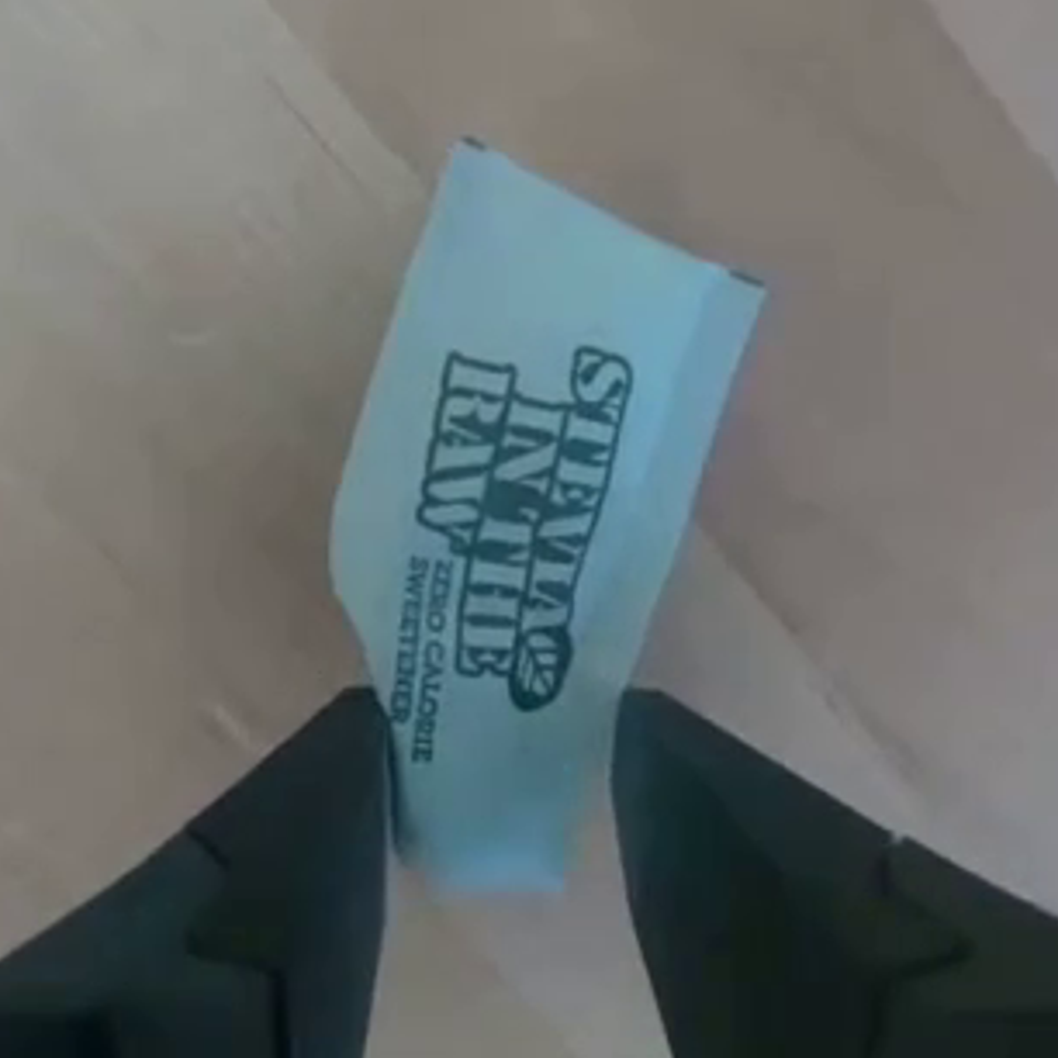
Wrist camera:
Q: How broad is the green packet near (572, 330)? Answer in a sentence.
A: It's about 2.9 cm across.
Q: Range to the green packet near (572, 330)? Tell me briefly.
A: Depth: 9.0 cm.
Q: how long is the green packet near (572, 330) actually, not in the image
Tell me briefly.
A: Approximately 5.6 cm.
